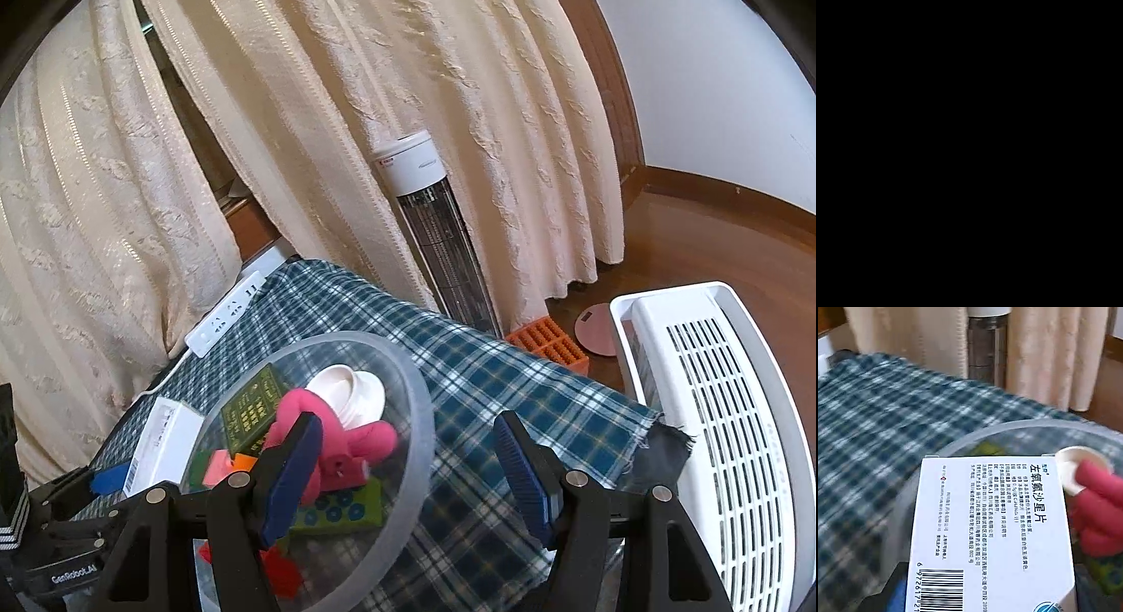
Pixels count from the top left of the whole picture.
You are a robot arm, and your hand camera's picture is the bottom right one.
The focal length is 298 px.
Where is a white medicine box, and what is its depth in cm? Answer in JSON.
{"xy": [988, 559], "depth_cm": 10.7}
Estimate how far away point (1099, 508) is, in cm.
17.1
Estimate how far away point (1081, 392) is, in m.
1.406
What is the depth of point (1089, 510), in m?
0.175
